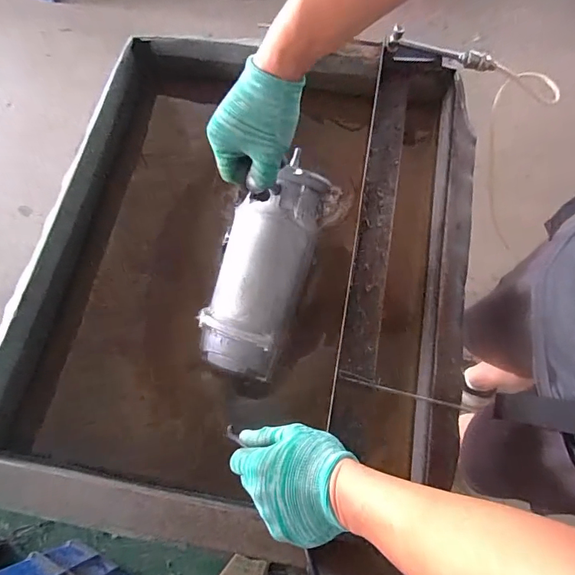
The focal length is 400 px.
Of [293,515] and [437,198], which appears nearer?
[293,515]

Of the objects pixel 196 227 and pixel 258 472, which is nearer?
pixel 258 472

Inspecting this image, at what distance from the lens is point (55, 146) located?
6.046 feet

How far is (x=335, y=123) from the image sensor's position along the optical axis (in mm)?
797

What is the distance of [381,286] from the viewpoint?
52.4 cm

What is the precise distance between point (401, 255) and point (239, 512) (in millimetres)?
469

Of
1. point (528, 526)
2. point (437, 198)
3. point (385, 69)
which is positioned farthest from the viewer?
point (385, 69)

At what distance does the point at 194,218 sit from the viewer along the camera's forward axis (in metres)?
0.707

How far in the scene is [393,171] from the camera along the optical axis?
600 mm

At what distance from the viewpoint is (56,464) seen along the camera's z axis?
489 mm

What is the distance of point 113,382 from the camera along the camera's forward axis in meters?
0.549

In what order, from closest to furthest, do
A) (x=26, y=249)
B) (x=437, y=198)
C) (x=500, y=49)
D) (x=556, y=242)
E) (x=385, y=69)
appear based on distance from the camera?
(x=556, y=242) < (x=437, y=198) < (x=385, y=69) < (x=26, y=249) < (x=500, y=49)

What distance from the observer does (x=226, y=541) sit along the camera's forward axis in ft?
1.358

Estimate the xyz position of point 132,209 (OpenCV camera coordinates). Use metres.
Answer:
(-0.255, -0.124, 0.669)

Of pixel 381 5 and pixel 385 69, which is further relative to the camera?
pixel 385 69

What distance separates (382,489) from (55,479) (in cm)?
39.0

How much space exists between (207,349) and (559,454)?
0.455m

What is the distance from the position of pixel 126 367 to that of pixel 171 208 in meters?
0.283

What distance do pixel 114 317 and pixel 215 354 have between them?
0.169m

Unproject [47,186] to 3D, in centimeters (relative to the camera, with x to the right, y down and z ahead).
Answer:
(-100.9, -41.4, 172.0)

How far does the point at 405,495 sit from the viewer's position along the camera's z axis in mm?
273

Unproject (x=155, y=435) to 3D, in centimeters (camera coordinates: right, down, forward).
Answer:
(-18.5, 20.8, 54.0)

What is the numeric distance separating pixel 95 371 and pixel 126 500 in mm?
190
